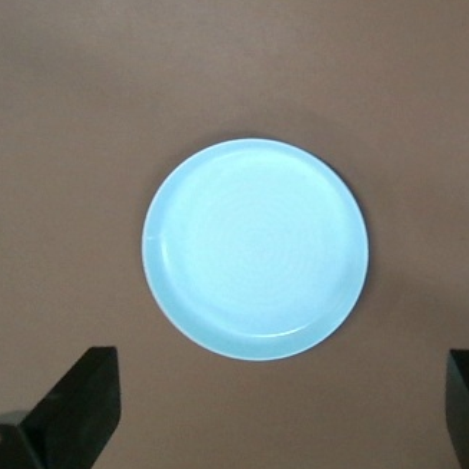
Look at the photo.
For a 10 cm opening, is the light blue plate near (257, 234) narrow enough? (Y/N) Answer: N.
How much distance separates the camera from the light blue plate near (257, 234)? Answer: Roughly 46.6 cm.
